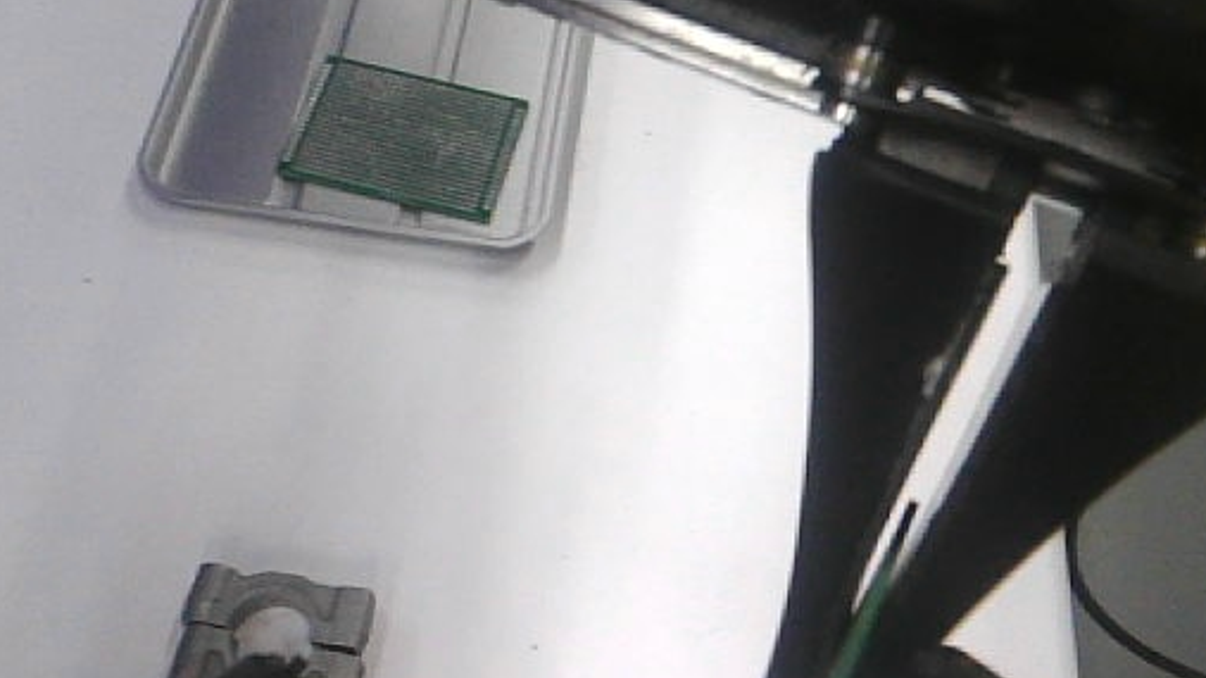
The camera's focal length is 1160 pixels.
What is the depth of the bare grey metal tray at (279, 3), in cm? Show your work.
Physical size ≈ 15.3 cm
Opposite edges: (177, 54), (580, 115)
Size in the image = √((580 - 177)² + (115 - 54)²) = 408 px
Depth = focal length · physical size / size in the image = 1160 · 15.3 / 408 = 43.5 cm
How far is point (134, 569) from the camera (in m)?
0.357
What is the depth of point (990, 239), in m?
0.119
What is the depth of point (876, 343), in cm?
12.8
